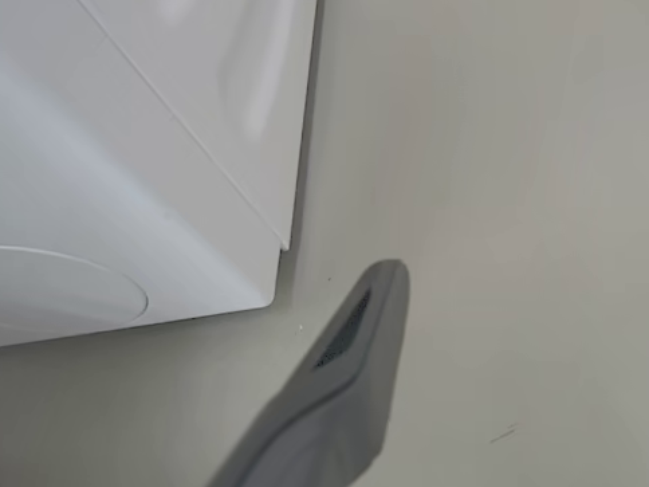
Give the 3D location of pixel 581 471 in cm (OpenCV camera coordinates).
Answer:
(12.2, 11.3, 31.0)

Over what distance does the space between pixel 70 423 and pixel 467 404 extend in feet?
0.791

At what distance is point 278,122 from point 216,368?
151mm

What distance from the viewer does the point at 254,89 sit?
1.341ft

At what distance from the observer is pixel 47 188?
0.308m

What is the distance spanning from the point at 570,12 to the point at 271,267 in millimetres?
276

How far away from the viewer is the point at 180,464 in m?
0.406

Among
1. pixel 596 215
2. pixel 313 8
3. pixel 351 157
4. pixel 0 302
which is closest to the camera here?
pixel 596 215

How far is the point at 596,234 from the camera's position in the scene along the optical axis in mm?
360

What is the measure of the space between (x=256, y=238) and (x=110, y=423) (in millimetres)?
142

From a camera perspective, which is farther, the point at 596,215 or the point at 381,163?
the point at 381,163

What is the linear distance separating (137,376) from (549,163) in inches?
11.07

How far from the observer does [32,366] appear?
1.581 ft

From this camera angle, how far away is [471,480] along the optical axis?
0.332 meters

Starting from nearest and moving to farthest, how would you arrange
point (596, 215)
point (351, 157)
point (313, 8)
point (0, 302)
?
point (596, 215) < point (0, 302) < point (351, 157) < point (313, 8)

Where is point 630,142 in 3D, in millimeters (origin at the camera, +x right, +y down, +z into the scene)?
(188, -61, 376)

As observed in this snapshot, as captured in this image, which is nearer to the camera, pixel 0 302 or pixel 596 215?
pixel 596 215

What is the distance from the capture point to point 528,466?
322mm

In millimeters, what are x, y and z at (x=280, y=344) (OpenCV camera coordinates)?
(-23, 58, 414)

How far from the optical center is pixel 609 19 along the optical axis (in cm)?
42.8

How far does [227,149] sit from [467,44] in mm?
204

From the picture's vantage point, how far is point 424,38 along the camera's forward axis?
48.6cm
